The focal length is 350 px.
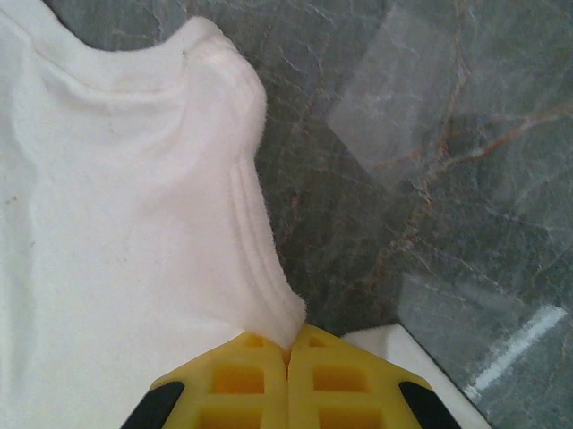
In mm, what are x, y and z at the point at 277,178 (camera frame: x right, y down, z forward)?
(-6, -16, 169)

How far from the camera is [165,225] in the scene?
180 millimetres

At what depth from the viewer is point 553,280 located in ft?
0.422

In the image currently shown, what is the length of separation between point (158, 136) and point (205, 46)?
0.049 metres

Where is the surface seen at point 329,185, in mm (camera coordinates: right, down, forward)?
(18, -12, 159)

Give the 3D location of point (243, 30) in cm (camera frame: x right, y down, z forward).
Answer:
(-2.2, -8.5, 16.4)

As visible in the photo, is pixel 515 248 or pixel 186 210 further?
pixel 186 210

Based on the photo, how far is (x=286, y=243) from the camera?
0.173 m

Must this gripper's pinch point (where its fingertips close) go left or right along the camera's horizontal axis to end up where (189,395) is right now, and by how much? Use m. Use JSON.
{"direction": "left", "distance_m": 0.018}

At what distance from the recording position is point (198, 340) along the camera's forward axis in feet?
0.591

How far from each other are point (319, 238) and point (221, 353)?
9.7cm

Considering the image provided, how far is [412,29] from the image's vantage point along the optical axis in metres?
0.135

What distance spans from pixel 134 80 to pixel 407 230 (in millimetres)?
152

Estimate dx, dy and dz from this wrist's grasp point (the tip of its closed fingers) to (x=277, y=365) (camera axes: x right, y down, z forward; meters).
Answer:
(-0.003, -0.004, -0.024)

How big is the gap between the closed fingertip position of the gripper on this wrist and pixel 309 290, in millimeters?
79

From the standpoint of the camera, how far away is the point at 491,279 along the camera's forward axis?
0.137 metres

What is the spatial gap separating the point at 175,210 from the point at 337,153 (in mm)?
84

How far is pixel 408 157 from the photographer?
143mm

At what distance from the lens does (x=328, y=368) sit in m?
0.071

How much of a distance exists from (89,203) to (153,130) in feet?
0.218

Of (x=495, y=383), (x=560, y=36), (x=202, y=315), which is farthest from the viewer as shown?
(x=202, y=315)

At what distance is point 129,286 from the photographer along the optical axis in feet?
0.653

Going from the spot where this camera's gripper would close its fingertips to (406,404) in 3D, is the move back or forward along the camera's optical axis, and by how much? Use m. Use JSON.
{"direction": "back", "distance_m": 0.036}

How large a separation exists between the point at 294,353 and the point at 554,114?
121 mm

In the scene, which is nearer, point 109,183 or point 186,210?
point 186,210

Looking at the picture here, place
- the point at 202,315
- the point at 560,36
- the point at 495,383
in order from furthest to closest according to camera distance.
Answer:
the point at 202,315
the point at 495,383
the point at 560,36

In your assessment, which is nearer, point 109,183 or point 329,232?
point 329,232
